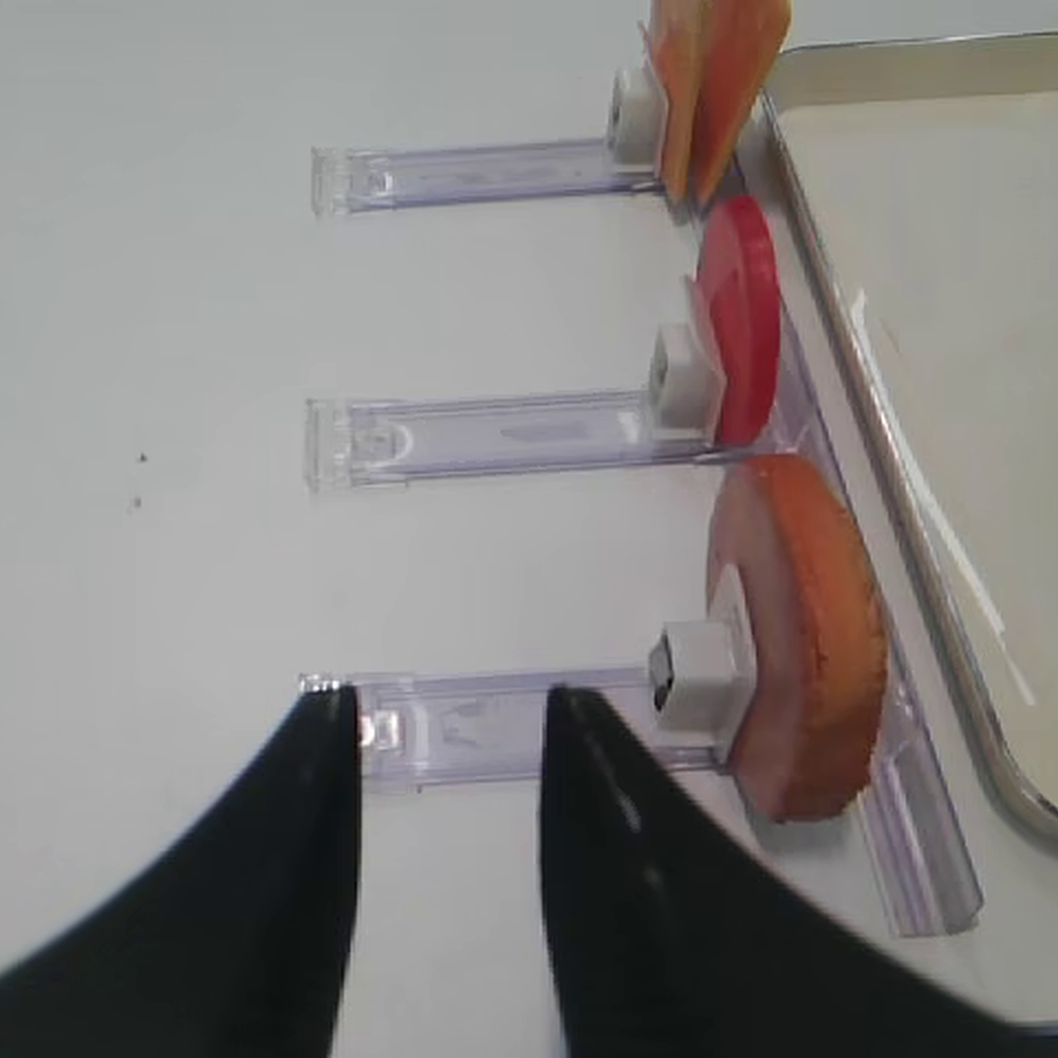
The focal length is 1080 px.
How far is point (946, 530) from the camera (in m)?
0.36
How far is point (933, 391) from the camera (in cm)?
38.8
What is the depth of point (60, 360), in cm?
40.6
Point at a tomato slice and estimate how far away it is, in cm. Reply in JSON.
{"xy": [737, 276], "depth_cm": 33.2}
